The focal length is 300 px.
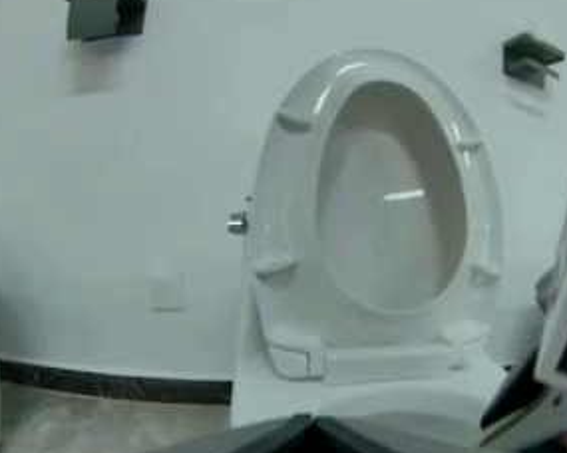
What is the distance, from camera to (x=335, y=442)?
7.8 centimetres

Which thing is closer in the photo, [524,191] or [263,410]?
[263,410]

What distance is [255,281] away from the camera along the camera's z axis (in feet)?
1.113

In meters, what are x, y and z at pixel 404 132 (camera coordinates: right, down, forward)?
(0.174, -0.143, 0.419)

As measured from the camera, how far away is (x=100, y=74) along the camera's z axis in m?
0.675

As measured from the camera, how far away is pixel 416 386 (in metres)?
0.317

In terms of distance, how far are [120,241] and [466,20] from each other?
1.084 meters

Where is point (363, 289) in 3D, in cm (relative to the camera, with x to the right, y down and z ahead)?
(11.0, 8.5, 39.8)

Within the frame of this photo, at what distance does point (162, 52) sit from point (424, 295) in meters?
0.768

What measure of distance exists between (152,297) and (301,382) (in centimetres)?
54.5

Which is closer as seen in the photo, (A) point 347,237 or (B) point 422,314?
(B) point 422,314

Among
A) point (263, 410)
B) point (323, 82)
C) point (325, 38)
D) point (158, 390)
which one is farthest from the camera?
point (158, 390)

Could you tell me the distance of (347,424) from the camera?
0.086 meters

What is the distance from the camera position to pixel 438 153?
0.394 metres

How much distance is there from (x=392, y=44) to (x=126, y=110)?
663 millimetres

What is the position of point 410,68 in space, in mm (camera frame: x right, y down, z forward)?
(176, -233, 396)

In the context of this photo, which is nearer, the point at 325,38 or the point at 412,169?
the point at 412,169

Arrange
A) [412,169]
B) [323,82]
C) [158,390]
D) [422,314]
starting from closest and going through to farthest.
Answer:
[422,314]
[323,82]
[412,169]
[158,390]

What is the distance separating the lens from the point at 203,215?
0.717 m

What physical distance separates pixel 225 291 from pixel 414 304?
1.600 feet

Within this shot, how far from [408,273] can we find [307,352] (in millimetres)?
189

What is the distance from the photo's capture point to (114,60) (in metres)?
0.673

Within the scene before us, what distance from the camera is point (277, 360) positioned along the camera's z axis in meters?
0.327
